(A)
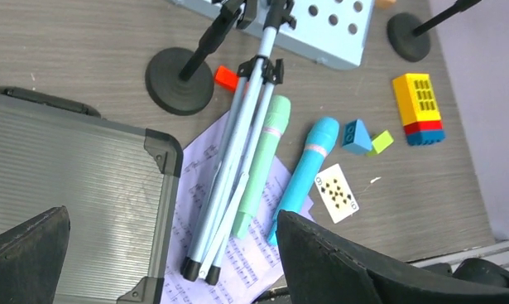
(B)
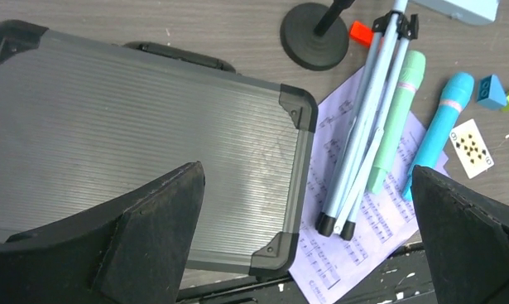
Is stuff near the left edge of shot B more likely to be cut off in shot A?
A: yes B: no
A
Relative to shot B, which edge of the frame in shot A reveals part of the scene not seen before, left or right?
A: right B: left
A
